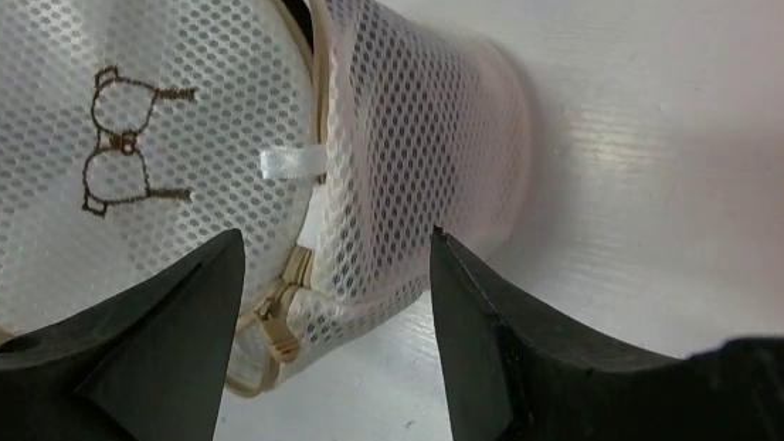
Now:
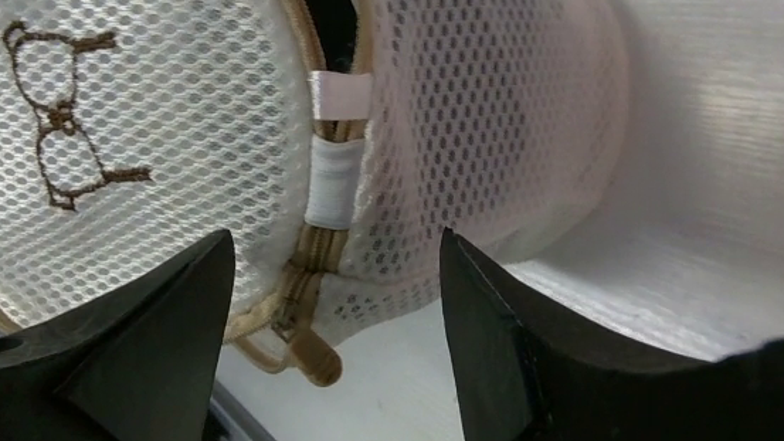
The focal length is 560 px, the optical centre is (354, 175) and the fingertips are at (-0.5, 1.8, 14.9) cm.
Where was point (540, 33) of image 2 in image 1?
[464, 100]
